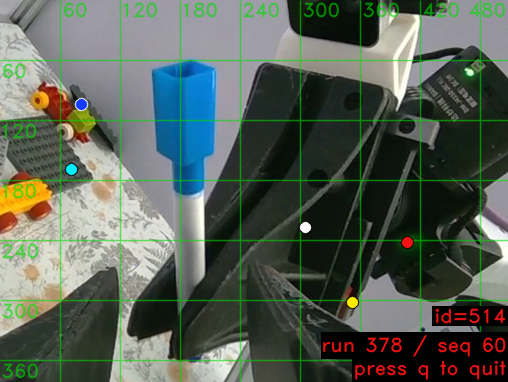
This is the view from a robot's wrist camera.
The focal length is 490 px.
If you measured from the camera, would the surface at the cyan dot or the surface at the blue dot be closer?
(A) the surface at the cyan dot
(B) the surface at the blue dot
A
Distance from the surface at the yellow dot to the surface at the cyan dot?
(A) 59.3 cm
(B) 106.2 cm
A
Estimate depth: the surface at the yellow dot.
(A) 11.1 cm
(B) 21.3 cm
B
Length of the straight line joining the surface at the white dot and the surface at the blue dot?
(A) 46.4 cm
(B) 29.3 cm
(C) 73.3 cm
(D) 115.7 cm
C
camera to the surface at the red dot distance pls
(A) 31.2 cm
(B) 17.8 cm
A
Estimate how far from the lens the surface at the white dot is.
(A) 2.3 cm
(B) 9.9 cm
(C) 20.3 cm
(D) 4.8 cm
C
